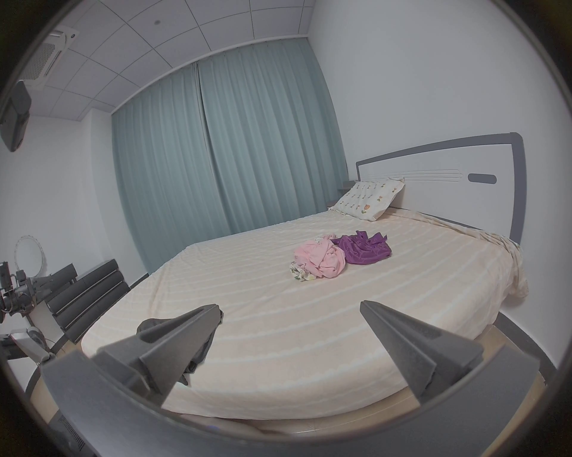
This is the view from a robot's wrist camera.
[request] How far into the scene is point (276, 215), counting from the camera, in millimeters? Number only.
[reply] 1914
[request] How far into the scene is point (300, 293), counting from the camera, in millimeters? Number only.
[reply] 511
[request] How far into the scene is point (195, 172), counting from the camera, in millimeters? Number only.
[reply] 1710
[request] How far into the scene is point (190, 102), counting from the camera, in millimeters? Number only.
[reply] 1451
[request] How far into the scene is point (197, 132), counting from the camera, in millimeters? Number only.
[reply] 1578
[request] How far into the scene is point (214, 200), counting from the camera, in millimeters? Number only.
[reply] 1816
